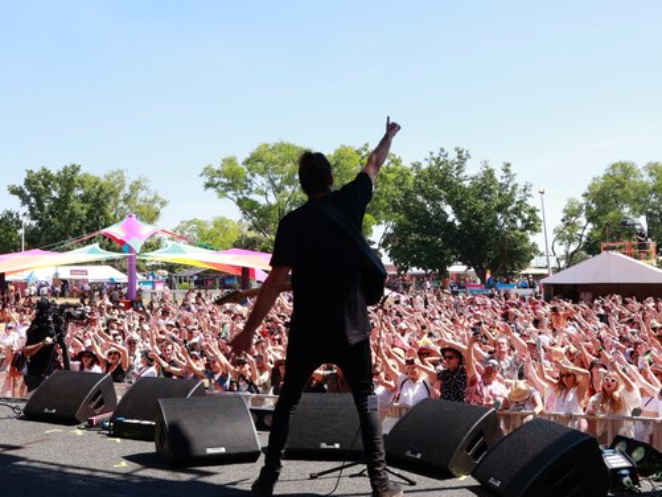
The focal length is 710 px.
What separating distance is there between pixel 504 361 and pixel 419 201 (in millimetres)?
35727

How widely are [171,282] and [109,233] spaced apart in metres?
47.2

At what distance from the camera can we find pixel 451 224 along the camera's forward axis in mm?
42723

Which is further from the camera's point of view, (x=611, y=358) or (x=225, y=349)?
(x=225, y=349)

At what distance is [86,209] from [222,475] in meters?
54.0

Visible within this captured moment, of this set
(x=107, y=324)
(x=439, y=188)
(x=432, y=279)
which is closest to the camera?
(x=107, y=324)

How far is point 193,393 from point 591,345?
5.06 m

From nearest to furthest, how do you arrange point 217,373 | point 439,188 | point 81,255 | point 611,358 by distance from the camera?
point 611,358, point 217,373, point 81,255, point 439,188

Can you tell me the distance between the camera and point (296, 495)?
3755 mm

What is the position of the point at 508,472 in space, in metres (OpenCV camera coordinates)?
(0.85, 1.09, 3.63)

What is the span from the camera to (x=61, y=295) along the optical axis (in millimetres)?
48317

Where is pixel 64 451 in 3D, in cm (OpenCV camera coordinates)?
(-179, 136, 465)

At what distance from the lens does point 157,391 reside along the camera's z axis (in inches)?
205

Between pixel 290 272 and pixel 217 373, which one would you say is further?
pixel 217 373

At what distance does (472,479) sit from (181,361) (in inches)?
208

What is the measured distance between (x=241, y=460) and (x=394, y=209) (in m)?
41.3

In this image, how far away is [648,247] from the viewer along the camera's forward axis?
35.6 metres

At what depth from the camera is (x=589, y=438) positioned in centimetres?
357

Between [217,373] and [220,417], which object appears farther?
[217,373]

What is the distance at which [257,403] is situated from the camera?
6071 mm

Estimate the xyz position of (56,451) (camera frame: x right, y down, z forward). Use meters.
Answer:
(-1.84, 1.36, 4.64)

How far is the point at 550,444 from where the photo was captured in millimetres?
3598

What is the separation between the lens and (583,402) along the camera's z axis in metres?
5.96
